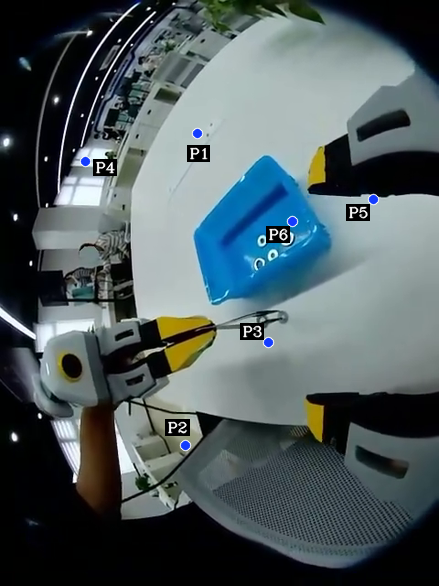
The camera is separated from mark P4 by 3683 mm.
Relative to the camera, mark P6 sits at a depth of 213 mm.
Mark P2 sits 2235 mm from the camera.
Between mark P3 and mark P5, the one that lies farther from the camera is mark P3.
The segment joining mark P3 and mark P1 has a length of 543 mm.
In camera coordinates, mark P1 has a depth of 399 mm.
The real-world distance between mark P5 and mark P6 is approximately 105 mm.
